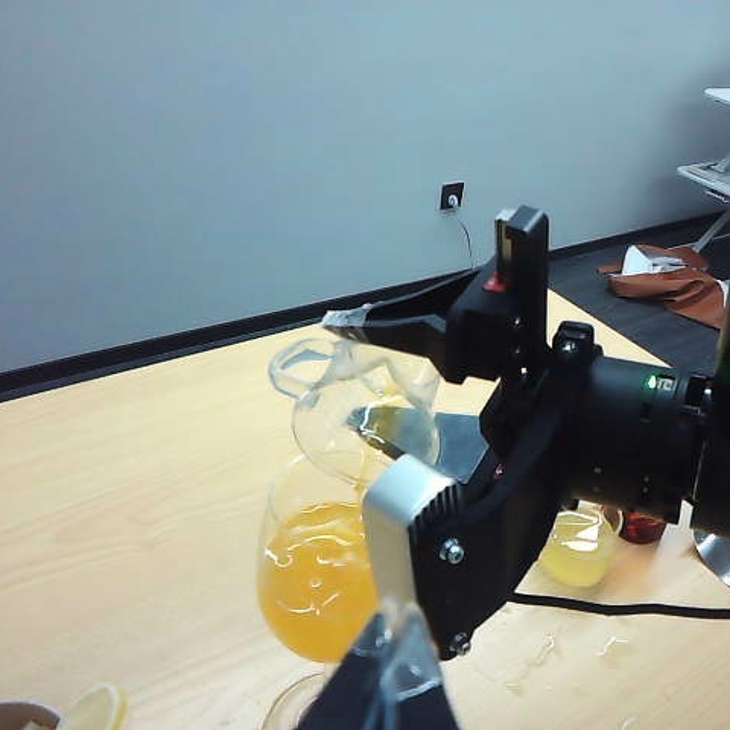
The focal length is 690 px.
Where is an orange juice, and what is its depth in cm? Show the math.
Pixel: (315, 589)
Opposite edges: (301, 510), (328, 660)
Size in the image = √((328 - 301)² + (660 - 510)²) = 152 px
Physical size ≈ 7.3 cm
Depth = focal length × physical size / size in the image = 690 × 7.3 / 152 = 33.1 cm
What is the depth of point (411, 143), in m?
2.192
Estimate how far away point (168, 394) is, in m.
0.682
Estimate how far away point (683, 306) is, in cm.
271.2
